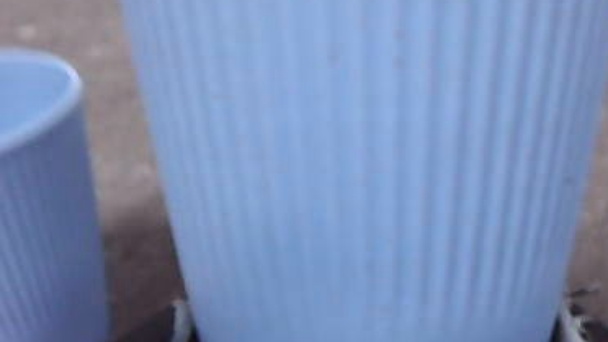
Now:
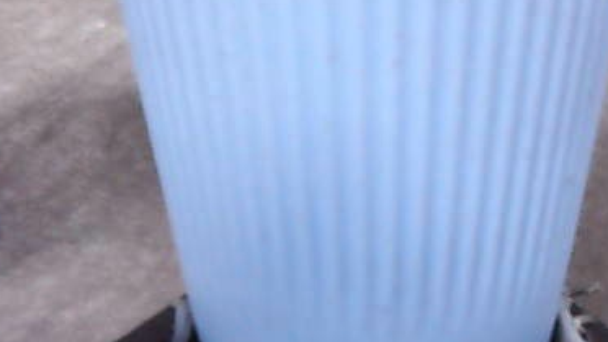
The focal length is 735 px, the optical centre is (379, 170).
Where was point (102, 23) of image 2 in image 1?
[147, 169]
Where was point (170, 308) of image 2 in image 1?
on the gripper
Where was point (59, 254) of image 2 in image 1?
hidden
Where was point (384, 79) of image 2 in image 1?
moved
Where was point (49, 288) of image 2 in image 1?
out of view
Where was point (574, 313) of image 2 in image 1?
on the gripper
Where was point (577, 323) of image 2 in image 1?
on the gripper
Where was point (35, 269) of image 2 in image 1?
out of view
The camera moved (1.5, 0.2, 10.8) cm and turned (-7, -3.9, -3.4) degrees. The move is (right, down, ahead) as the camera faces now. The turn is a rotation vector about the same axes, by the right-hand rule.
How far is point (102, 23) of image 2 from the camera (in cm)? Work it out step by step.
Match in image 1: (147, 169)
Lens distortion: small
With the camera's turn undone = (147, 169) rotated by (7, 3.9, 3.4) degrees = (202, 67)
Parallax in x = 202 − 102 = 100 px
Pixels from centre = 202 − 379 = -177 px
Depth = (focal length × move right − pixels from centre × move ahead) / parallax = (735 × 1.5 − (-177) × 10.8) / 100 = (1102.5 − (-1911.6)) / 100 = 3014.1 / 100 = 30.1 cm
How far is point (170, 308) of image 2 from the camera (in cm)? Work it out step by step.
Match in image 1: it moves with the camera, so can't triangulate
Depth by eye ≈ 11.8 cm
